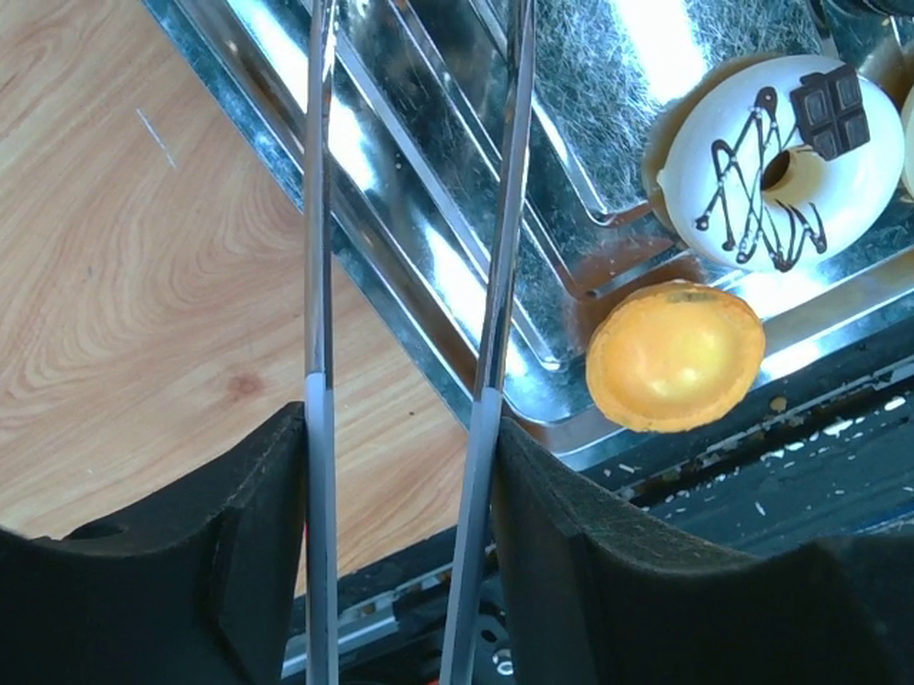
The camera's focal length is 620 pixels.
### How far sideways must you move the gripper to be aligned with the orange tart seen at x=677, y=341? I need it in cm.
right 9 cm

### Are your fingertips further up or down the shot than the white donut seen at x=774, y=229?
down

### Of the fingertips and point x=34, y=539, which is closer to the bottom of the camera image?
point x=34, y=539

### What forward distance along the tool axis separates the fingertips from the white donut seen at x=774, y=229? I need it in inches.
about 3 in

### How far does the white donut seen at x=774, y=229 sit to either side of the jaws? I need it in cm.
right 12 cm

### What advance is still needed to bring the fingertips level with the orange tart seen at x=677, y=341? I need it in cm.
about 6 cm

